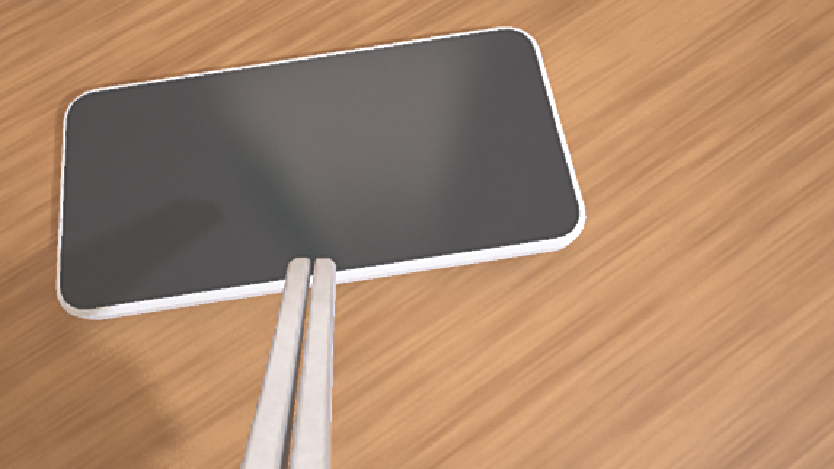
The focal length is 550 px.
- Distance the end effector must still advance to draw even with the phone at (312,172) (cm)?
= 5.1
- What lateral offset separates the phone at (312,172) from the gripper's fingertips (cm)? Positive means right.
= -0.5
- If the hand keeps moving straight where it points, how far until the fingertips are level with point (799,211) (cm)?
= 4.2
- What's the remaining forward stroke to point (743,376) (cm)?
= 0.7
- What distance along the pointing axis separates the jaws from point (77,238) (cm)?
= 3.8
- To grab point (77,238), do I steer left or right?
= left
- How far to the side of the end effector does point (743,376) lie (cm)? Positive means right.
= +11.0
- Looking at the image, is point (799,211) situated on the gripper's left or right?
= right
